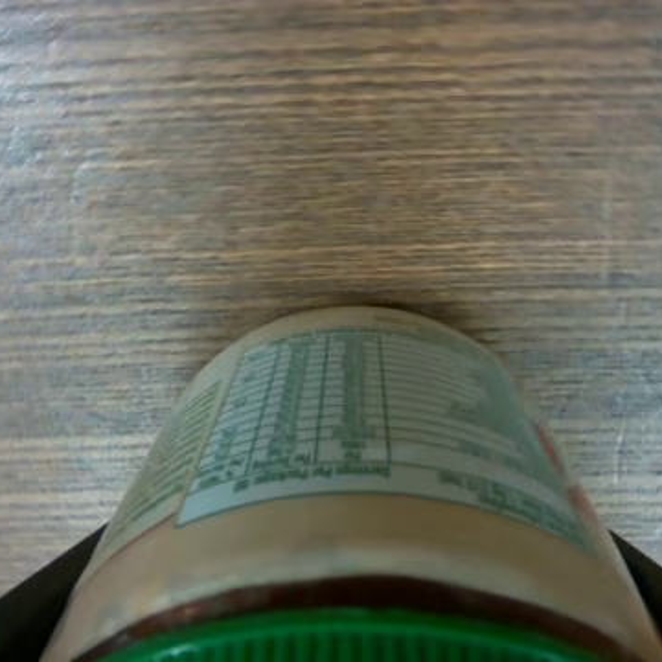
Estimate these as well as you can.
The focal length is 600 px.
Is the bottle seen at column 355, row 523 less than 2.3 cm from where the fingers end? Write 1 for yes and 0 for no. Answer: 0
